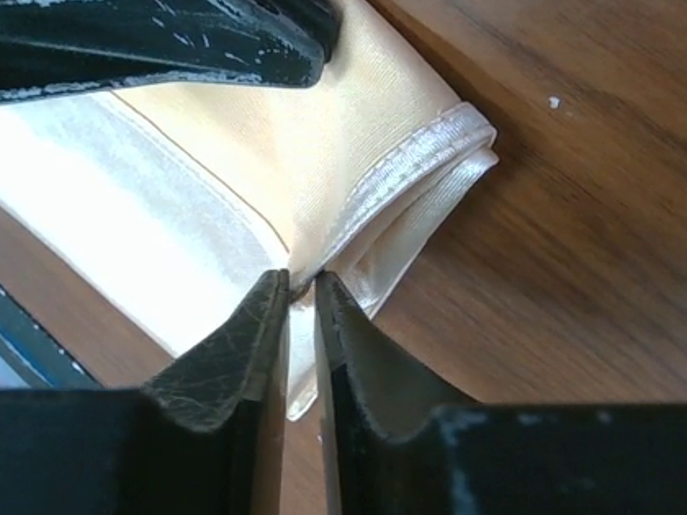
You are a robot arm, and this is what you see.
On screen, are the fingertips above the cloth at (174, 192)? No.
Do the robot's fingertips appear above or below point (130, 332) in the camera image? The robot's fingertips appear above point (130, 332) in the camera image.
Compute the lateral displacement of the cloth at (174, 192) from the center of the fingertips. 0.040 m left, more or less.
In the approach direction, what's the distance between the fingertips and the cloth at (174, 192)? 0.051 m along the approach axis.
